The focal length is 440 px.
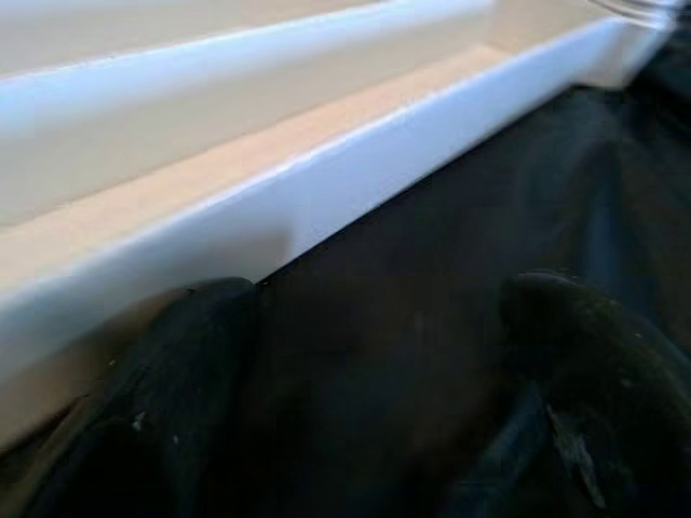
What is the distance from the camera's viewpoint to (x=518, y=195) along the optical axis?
0.555 feet

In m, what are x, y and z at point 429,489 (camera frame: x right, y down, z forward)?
(0.017, 0.049, 0.089)

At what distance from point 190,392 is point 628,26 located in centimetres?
26.9

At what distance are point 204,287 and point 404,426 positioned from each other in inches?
2.11

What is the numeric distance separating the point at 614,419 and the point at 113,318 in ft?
0.276

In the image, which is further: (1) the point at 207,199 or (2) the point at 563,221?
(2) the point at 563,221

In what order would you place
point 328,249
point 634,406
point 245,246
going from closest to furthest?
point 634,406 < point 245,246 < point 328,249

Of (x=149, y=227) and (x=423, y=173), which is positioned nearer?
(x=149, y=227)

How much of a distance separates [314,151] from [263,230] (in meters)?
0.020

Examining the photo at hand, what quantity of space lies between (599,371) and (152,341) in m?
0.069

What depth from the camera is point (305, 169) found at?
0.087 meters

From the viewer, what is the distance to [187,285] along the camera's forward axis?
87 mm

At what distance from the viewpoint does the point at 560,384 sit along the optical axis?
0.077 metres

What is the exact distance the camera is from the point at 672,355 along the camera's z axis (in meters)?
0.062

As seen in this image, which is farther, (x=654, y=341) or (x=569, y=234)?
(x=569, y=234)

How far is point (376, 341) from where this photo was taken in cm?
11.0

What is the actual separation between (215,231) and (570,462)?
77 mm

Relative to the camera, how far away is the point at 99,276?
67 millimetres

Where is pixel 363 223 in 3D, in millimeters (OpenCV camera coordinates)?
(6, -10, 140)

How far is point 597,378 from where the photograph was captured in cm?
6.8

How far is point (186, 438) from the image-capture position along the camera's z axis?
0.068 meters

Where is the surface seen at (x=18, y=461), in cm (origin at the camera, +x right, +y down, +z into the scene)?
(-5.9, 3.7, 7.8)

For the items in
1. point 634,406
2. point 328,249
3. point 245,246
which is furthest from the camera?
point 328,249
